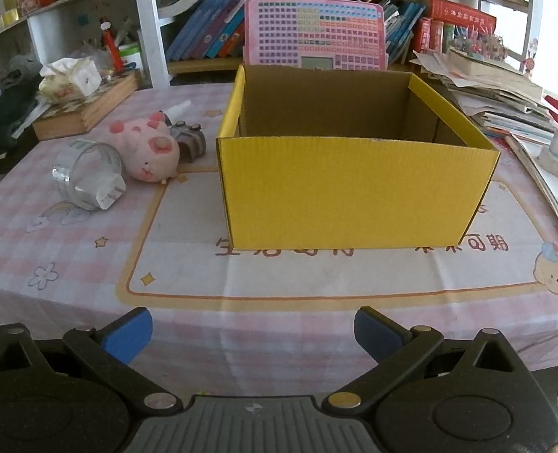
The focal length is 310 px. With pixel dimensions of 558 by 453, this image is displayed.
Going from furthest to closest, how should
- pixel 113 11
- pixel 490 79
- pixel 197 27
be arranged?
pixel 113 11 > pixel 197 27 > pixel 490 79

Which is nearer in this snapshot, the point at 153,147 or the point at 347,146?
the point at 347,146

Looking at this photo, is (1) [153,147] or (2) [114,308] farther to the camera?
(1) [153,147]

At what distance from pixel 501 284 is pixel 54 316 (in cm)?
46.3

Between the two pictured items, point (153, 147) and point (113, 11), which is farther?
point (113, 11)

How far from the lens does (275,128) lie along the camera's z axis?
0.427 meters

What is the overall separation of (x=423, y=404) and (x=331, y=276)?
0.223 meters

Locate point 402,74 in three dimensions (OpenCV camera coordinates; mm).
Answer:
(172, -206, 370)

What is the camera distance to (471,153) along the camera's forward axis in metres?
0.216

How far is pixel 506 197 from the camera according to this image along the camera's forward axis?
369 mm

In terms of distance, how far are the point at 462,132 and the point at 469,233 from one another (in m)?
0.116

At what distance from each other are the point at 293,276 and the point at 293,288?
0.54 inches

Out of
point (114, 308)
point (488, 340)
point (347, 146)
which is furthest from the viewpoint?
point (114, 308)

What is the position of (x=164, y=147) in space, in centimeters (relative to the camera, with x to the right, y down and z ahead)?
(-13.3, -9.4, 34.3)

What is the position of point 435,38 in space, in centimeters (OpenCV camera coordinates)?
(43.7, -50.7, 66.2)

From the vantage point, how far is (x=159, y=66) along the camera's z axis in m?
0.641

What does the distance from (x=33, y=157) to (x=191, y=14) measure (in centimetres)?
51.2

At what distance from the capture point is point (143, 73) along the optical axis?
0.711 metres

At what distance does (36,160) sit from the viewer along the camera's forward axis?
44.8cm

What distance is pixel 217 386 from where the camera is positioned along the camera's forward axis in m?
0.294

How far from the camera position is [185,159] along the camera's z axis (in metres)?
0.414

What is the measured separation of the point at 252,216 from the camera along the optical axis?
0.265 meters

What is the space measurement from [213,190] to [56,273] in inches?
8.05
